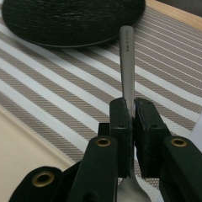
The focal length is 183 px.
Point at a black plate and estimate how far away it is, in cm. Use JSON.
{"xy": [71, 19], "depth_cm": 26.6}
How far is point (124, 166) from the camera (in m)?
0.07
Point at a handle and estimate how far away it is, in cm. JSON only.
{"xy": [128, 63], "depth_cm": 13.1}
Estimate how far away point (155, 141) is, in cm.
6.8
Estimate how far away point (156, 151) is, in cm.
6.9
